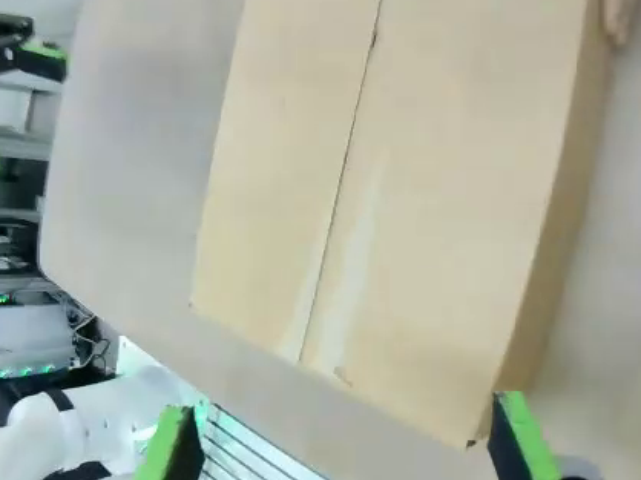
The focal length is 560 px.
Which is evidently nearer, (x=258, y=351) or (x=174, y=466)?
(x=174, y=466)

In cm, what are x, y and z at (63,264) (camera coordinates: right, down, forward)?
(-37.9, 3.4, 75.7)

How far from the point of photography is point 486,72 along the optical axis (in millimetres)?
274

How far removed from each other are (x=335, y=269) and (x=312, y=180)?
0.190 ft

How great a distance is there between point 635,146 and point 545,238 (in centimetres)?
12.1

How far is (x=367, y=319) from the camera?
0.320 m

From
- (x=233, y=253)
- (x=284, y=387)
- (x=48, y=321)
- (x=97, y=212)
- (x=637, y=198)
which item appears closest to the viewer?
(x=637, y=198)

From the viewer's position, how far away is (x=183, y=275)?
22.97 inches

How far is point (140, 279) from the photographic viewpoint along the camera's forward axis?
0.633 metres

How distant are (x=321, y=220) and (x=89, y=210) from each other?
0.484 m

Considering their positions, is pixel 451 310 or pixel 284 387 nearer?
pixel 451 310

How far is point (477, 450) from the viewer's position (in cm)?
38.4

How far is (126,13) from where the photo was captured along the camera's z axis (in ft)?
2.185

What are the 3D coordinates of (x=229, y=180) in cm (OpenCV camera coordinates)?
(-6.6, -4.3, 39.3)

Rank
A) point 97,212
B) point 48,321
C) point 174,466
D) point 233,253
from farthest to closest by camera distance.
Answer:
1. point 48,321
2. point 97,212
3. point 233,253
4. point 174,466

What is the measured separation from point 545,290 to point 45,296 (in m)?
2.412

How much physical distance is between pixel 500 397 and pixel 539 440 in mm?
19

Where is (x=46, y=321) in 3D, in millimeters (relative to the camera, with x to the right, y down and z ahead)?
(-1235, 359, 2269)

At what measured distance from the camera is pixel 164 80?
0.607m

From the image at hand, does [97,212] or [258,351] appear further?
[97,212]

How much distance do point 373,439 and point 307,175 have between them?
0.232 metres

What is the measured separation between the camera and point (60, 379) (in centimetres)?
216.9

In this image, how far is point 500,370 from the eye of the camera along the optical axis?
0.273m
